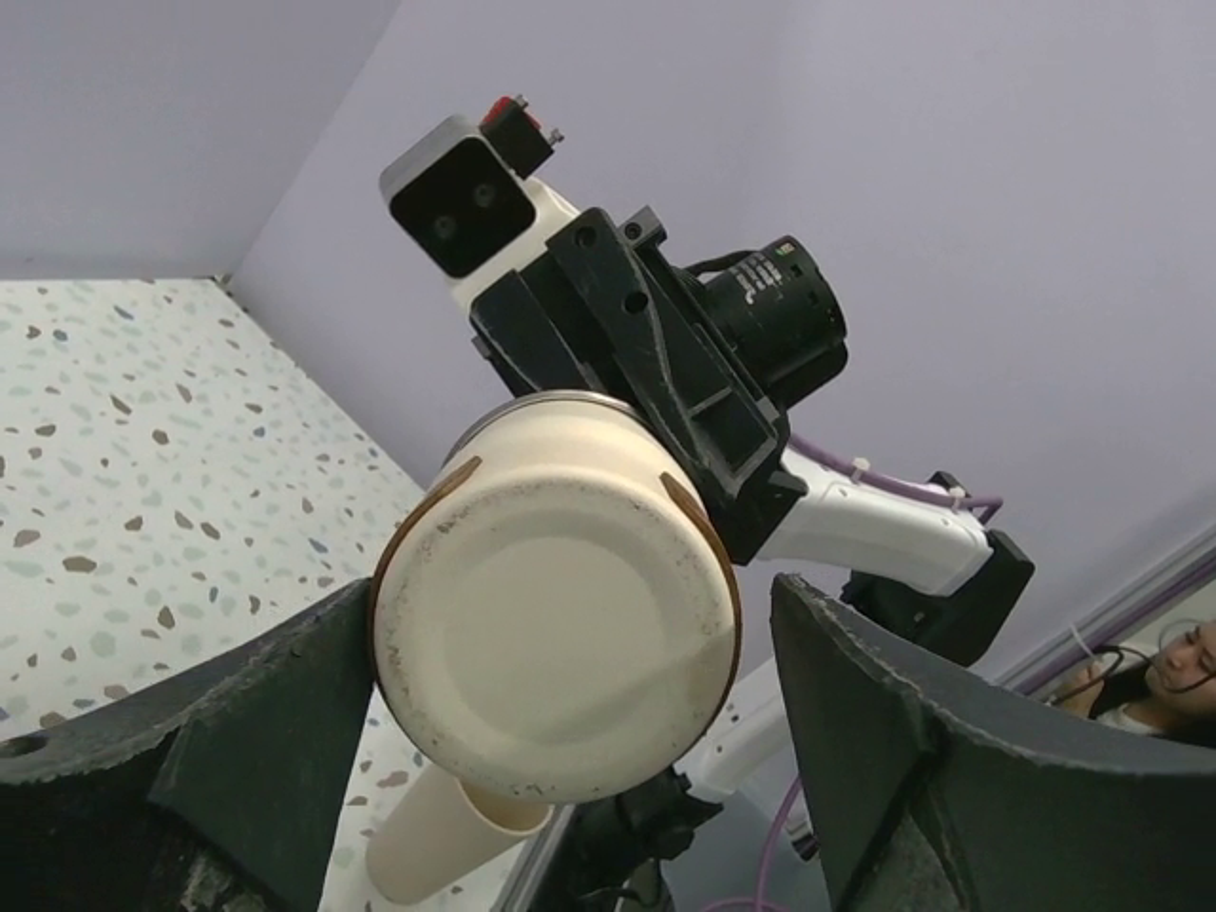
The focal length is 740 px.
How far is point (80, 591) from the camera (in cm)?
52.4
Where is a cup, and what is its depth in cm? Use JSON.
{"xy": [449, 825], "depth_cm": 47.4}
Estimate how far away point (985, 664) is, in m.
0.830
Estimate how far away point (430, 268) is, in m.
0.909
